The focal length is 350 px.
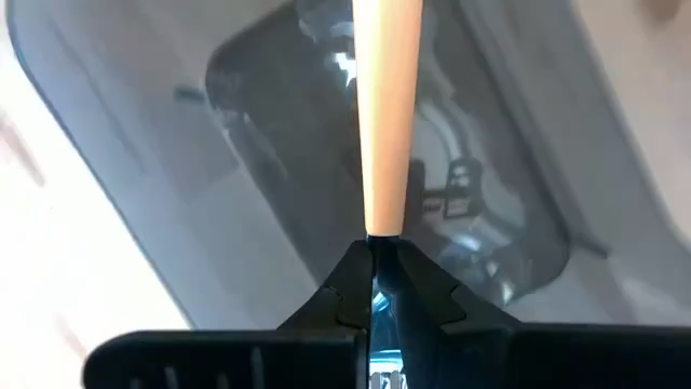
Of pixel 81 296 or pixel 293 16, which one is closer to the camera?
pixel 293 16

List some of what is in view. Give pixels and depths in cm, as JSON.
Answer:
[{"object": "orange fork", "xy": [385, 108], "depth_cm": 8.8}]

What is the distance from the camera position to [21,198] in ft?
0.606

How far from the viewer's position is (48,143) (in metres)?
0.177

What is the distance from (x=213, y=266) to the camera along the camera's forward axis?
183 mm

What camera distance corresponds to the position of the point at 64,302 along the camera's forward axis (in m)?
0.195

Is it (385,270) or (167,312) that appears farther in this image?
(167,312)

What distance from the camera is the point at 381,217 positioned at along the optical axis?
98 millimetres

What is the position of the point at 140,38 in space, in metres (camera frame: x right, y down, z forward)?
(-0.098, -0.075, 0.164)

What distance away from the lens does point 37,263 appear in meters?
0.192

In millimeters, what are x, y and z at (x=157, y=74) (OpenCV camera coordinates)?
(-91, -59, 166)

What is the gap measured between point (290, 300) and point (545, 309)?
0.421 ft

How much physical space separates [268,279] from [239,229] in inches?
1.18

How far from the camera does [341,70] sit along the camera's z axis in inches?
6.25

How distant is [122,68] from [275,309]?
14.2 centimetres

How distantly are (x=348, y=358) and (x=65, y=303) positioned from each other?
0.756 ft

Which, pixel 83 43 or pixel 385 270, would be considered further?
pixel 83 43

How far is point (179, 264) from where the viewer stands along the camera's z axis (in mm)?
185
